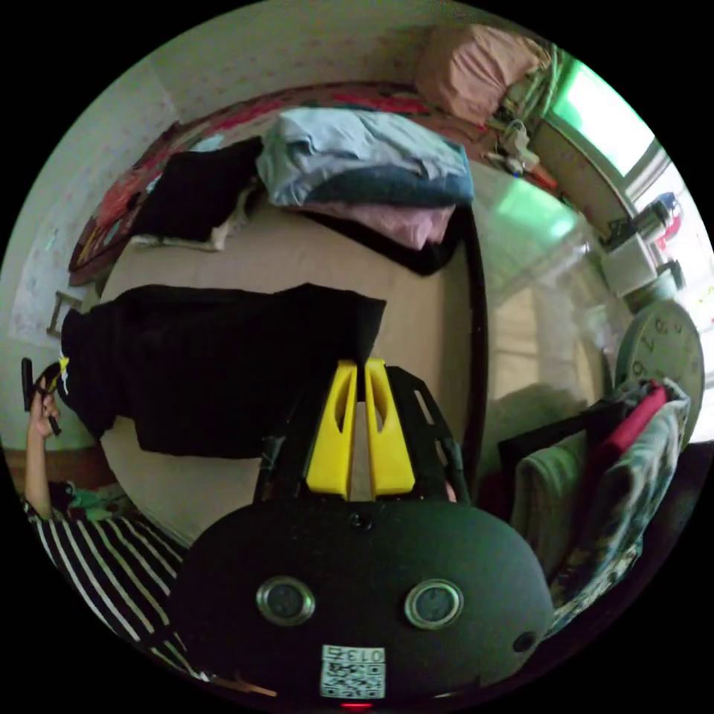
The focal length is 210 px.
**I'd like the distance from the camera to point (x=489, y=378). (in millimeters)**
~243mm

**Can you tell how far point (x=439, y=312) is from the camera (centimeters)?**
~32cm

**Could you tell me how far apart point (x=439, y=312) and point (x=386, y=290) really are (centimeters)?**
~9cm

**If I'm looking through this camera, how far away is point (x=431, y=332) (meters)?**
~0.31m

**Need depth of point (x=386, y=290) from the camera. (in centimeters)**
~32cm

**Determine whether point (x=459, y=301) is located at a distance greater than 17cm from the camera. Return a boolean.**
True

